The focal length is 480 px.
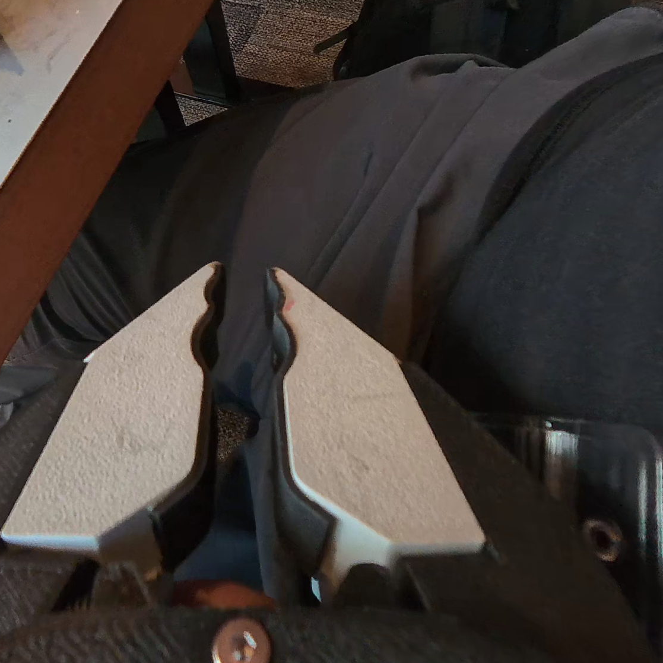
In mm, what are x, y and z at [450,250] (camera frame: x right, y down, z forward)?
(38, -29, 172)

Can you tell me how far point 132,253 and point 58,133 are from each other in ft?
0.49

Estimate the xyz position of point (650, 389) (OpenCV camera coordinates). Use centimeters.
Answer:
(5.7, 1.0, 10.2)

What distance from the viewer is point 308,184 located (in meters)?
0.22

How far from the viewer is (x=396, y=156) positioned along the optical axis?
20.7 centimetres

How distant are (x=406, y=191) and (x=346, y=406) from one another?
132mm

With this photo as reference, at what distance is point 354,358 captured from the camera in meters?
0.10

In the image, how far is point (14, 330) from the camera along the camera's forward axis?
11.5 cm

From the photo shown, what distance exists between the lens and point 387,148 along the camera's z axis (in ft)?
0.69

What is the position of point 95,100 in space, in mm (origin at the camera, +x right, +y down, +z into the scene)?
(-65, -64, 119)

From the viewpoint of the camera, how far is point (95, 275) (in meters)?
0.28

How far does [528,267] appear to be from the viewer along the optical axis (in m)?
0.14

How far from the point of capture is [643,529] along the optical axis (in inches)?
3.70

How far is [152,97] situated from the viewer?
143 mm

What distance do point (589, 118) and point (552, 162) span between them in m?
0.03
